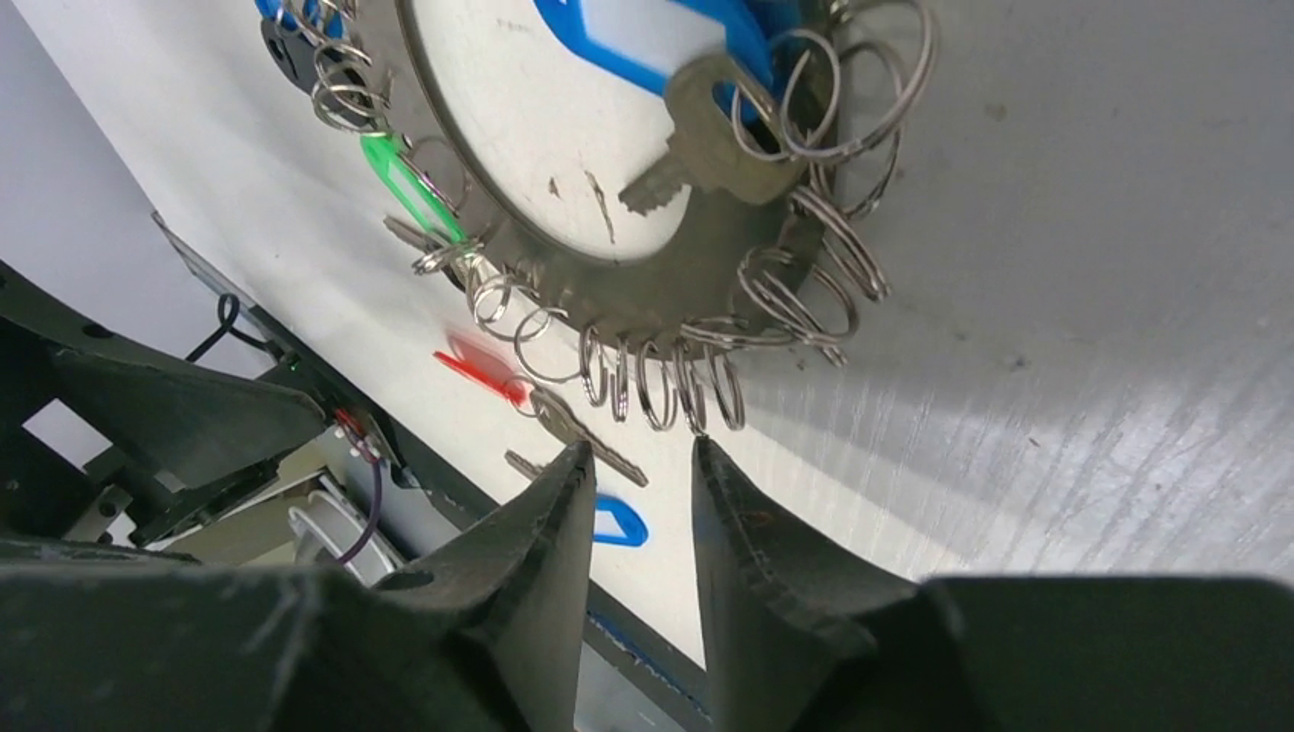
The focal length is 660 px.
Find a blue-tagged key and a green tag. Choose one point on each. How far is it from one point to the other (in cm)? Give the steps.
Blue-tagged key: pixel (635, 37), depth ≈ 11.5 cm
Green tag: pixel (411, 191), depth ≈ 21.5 cm
Difference across the image ≈ 7.5 cm
Depth difference = 21.5 − 11.5 = 10.0 cm
Distance = √(difference across the image² + depth difference²) = √(7.5² + 10.0²) = 12.5 cm
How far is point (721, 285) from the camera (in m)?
0.138
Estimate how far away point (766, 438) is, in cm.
16.3
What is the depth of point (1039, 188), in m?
0.087
